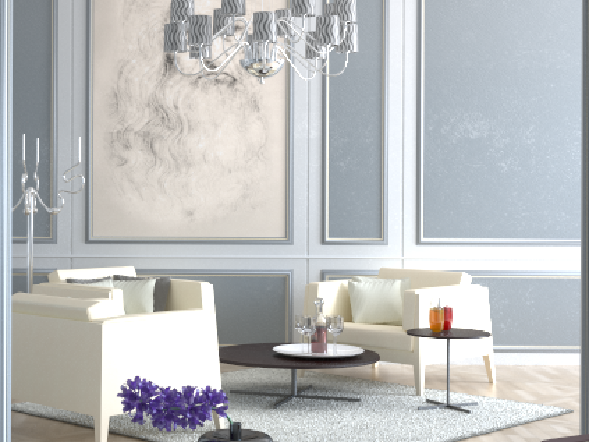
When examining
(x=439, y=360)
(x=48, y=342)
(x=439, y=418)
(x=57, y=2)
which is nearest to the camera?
(x=48, y=342)

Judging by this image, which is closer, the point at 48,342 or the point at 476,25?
the point at 48,342

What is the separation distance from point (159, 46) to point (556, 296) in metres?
2.91

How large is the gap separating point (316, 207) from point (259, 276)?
0.56m

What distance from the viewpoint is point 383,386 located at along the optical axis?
6.83 m

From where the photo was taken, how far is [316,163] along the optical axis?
25.3ft

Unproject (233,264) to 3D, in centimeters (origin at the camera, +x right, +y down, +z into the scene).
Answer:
(-38, 27, 768)

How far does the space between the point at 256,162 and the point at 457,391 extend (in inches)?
75.0

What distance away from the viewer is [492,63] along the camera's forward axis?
776 centimetres

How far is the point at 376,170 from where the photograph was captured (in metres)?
7.73

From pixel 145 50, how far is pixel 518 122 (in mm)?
2357

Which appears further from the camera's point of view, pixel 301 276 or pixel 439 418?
pixel 301 276

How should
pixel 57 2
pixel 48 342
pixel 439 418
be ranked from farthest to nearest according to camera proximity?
pixel 57 2 > pixel 439 418 > pixel 48 342

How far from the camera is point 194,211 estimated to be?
25.1 feet

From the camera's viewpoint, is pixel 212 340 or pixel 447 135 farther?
pixel 447 135

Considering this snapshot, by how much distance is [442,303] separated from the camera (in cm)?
621

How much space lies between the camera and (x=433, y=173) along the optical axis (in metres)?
7.76

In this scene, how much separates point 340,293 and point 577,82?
80.6 inches

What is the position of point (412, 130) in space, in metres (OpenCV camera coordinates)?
(0.73, -0.56, 7.74)

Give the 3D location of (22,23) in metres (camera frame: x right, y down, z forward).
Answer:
(-1.69, -1.23, 7.54)

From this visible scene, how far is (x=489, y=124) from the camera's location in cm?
777

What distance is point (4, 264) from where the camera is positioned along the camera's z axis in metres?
4.18

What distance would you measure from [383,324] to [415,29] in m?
1.87
